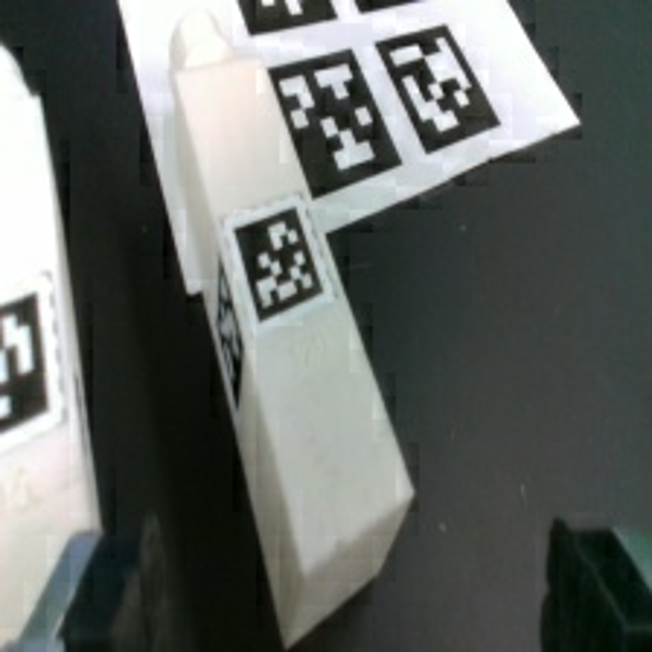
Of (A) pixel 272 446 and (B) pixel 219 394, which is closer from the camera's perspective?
(A) pixel 272 446

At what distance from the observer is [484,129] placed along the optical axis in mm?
226

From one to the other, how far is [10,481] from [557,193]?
0.221 meters

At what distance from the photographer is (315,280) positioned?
130mm

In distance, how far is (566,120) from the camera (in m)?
0.244

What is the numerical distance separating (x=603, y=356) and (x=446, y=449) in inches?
3.15

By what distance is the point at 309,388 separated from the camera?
0.117 metres

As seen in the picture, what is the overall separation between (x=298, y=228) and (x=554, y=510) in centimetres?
10.2

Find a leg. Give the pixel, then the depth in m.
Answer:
(298, 394), 0.116 m

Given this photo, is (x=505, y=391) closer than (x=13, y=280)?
No

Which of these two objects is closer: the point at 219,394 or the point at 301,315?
the point at 301,315

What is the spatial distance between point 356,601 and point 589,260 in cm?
14.5

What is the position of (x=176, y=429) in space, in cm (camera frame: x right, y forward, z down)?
(-4.7, 14.0, 1.8)

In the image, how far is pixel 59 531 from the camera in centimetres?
9.4

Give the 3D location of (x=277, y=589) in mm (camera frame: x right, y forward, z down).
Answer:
(-14, 121, 40)

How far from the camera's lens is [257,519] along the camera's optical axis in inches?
5.21

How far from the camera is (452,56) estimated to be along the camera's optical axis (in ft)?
0.795

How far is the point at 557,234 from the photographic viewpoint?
20.9 cm
